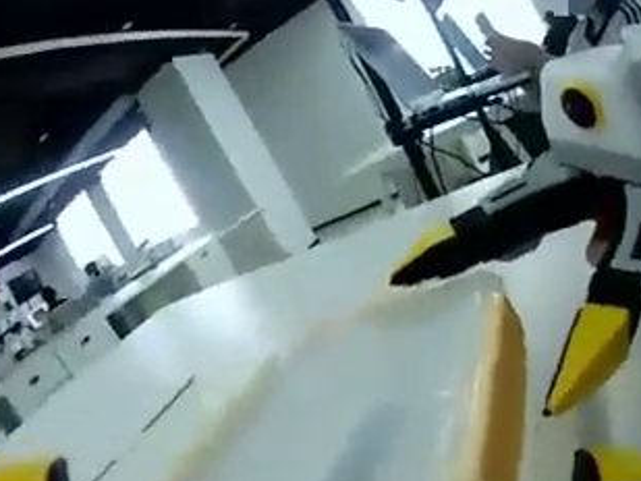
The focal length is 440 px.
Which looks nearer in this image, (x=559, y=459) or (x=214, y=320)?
(x=559, y=459)

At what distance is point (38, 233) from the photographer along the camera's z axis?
507.0 cm

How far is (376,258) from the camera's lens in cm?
43.6

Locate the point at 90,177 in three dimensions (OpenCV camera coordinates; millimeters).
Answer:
(-2953, -839, 5039)

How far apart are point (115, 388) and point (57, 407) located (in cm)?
28.4

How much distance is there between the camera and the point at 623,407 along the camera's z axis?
14.5 cm

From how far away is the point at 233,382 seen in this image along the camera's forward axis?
391 millimetres

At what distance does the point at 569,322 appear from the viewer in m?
0.208

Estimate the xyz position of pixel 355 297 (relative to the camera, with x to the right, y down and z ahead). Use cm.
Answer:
(3.2, 5.1, 39.1)

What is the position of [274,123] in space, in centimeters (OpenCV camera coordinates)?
(-47.0, -121.6, 441.2)

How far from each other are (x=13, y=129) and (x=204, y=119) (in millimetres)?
1997

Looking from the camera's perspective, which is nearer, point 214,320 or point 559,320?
point 559,320

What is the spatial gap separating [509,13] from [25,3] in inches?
146.13

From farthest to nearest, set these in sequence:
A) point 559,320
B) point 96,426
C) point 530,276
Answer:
point 96,426
point 530,276
point 559,320

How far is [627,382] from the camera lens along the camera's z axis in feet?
0.503

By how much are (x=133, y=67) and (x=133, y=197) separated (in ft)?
5.175

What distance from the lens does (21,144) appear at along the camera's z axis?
3.710 m

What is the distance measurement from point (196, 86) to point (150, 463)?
3994 mm

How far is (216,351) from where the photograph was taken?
0.478m

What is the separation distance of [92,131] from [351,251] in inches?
187.59

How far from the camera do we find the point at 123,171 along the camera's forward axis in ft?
15.588

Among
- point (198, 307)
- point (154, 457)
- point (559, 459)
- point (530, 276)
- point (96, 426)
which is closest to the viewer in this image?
point (559, 459)
